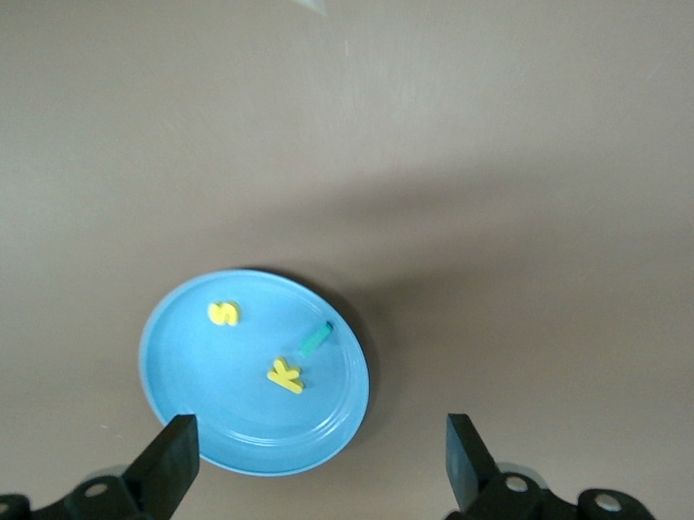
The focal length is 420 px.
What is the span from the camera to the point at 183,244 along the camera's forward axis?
0.355 metres

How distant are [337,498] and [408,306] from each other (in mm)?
216

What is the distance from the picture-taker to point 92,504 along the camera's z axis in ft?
0.318

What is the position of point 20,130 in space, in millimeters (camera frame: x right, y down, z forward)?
(-270, -110, 341)

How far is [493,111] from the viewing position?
305 millimetres

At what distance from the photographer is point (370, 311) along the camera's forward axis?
14.02 inches

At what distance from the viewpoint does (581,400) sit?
36.0 cm

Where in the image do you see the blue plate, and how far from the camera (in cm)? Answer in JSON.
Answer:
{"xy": [190, 368], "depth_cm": 37.8}

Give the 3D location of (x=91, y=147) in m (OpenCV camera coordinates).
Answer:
(-0.211, -0.095, 0.339)

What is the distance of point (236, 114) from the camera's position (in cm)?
32.2

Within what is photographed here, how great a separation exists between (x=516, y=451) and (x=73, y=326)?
0.424 m

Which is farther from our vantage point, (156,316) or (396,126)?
(156,316)

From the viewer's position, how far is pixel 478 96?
303mm

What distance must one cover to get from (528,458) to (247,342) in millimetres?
276

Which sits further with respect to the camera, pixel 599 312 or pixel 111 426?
pixel 111 426

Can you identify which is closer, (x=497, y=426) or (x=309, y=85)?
(x=309, y=85)

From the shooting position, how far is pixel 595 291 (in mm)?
334

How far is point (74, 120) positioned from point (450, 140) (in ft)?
0.979
